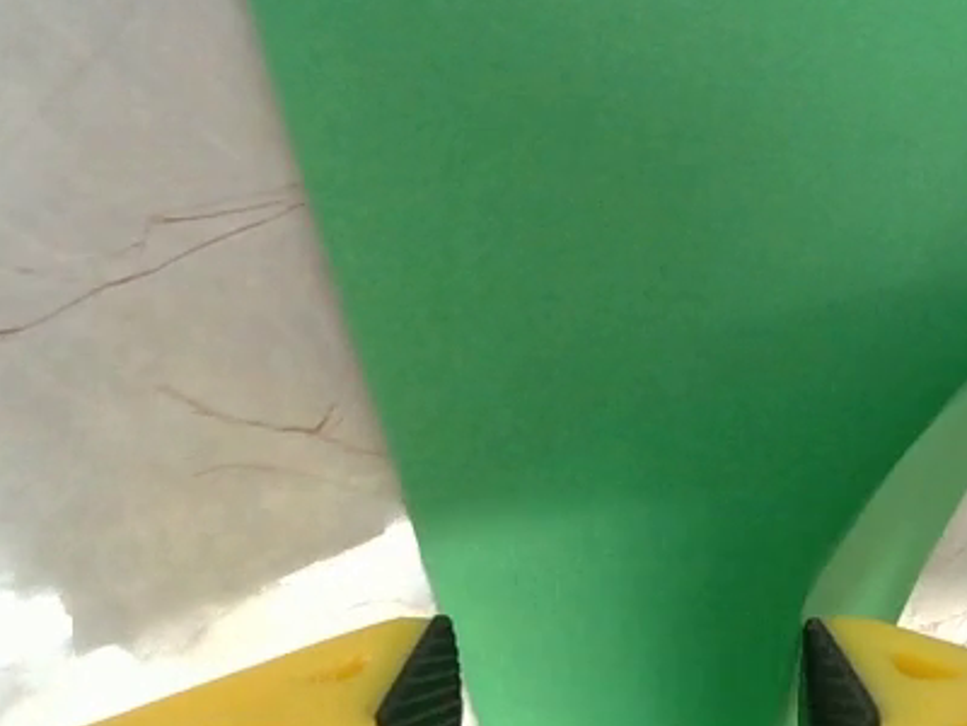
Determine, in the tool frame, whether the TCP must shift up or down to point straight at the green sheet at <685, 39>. Go up.
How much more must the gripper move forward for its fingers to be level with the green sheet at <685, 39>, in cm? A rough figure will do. Close to 4 centimetres.
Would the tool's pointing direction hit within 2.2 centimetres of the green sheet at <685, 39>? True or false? False
